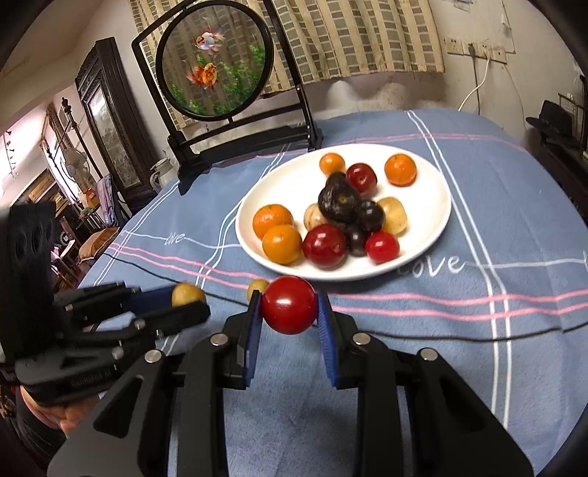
Measured across, the red fruit comes to 28mm.
